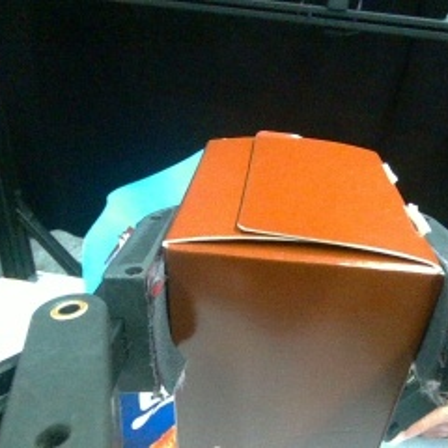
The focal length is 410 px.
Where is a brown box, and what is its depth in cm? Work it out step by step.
Location: (305, 271)
Edge pixels: (168, 291), (437, 291)
Span in pixels = 437 - 168 = 269 px
Real span ≈ 5.3 cm
Distance = focal length * real span / span in pixels = 410 * 5.3 / 269 = 8.1 cm
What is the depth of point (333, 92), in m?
1.059
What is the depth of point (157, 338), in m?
0.079
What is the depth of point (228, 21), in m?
1.053
